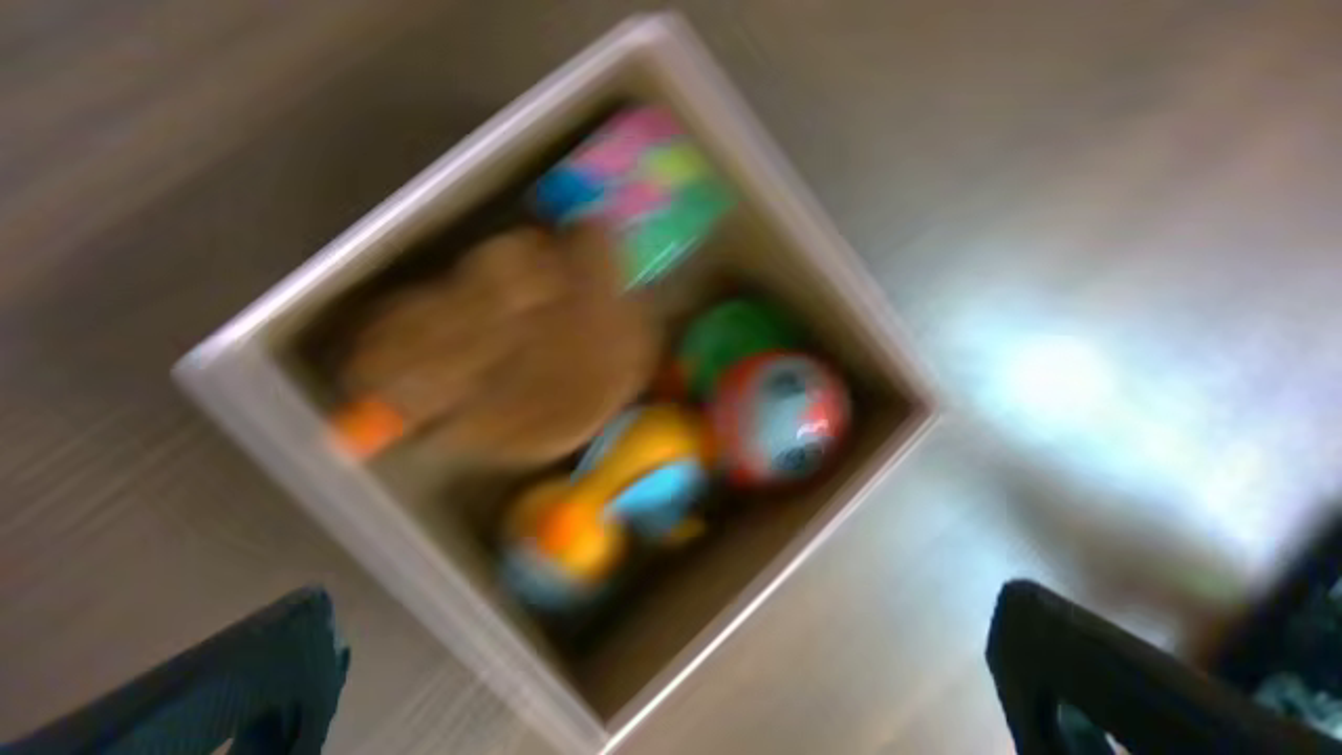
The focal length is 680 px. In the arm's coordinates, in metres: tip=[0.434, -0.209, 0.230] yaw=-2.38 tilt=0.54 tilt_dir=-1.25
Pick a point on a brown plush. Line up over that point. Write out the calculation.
Brown plush: at (506, 353)
Spot straight below the gripper: (550, 466)
Error right in the image ≈ -0.020 m
Error up in the image ≈ 0.047 m
Image right, in the arm's axes = (cos(yaw), sin(yaw)) = (cos(-2.38), sin(-2.38)) = (-0.724, -0.690)
Image up, in the arm's axes = (-sin(yaw), cos(yaw)) = (0.690, -0.724)
Move = error right · image right + error up · image up = -0.020 · (-0.724, -0.690) + 0.047 · (0.690, -0.724) = (0.047, -0.020) m
New position = tip + move = (0.434, -0.209) + (0.047, -0.020) = (0.481, -0.229) m
Length of the move = √(0.047² + (-0.020)²) = 0.051 m
Lined up already (within 0.02 m)? 0.051 ≥ 0.02, so no
